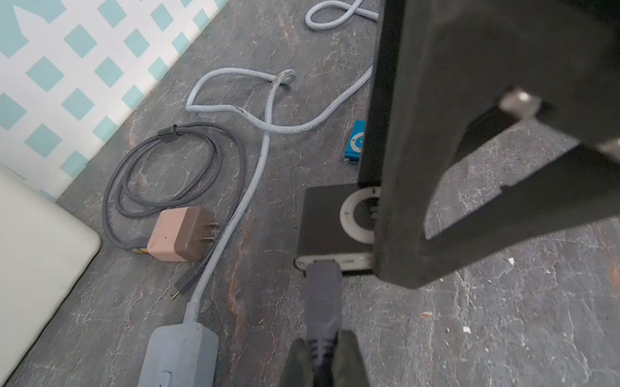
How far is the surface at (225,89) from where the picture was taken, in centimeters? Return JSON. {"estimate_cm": 45.4}
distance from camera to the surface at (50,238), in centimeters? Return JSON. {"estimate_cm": 32.3}
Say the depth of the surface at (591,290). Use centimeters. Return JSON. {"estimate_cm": 21.7}
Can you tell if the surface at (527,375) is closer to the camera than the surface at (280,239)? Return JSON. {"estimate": true}
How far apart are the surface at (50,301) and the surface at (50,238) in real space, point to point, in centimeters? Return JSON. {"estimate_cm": 5.6}
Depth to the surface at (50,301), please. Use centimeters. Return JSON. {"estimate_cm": 33.7}
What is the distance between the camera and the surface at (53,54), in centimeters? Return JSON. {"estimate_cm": 44.6}
